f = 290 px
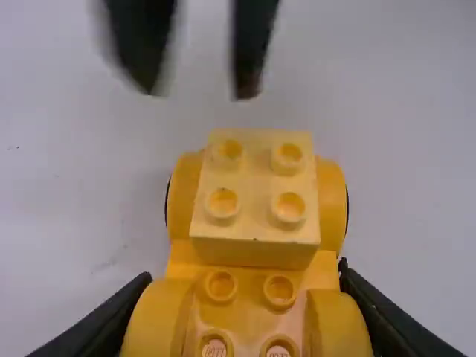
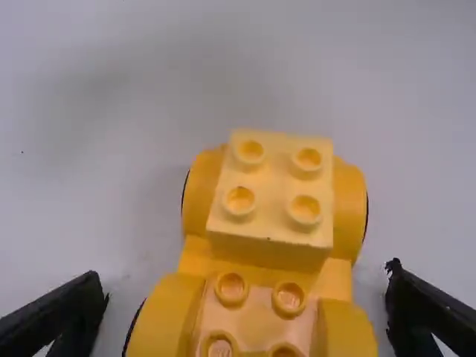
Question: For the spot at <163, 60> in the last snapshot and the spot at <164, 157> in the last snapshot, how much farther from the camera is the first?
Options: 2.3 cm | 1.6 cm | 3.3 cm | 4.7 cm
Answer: 4.7 cm

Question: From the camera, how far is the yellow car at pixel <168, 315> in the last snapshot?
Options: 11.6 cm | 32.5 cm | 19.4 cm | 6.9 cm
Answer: 6.9 cm

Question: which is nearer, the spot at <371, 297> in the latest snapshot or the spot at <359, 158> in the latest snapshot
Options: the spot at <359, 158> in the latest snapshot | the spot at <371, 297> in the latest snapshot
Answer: the spot at <371, 297> in the latest snapshot

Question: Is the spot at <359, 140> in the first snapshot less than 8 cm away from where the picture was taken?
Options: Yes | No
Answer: No

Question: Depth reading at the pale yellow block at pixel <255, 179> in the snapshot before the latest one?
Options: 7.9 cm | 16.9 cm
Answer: 7.9 cm

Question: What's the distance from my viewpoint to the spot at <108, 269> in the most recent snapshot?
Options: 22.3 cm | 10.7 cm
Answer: 10.7 cm

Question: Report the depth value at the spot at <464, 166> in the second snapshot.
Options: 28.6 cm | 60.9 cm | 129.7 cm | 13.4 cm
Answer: 13.4 cm

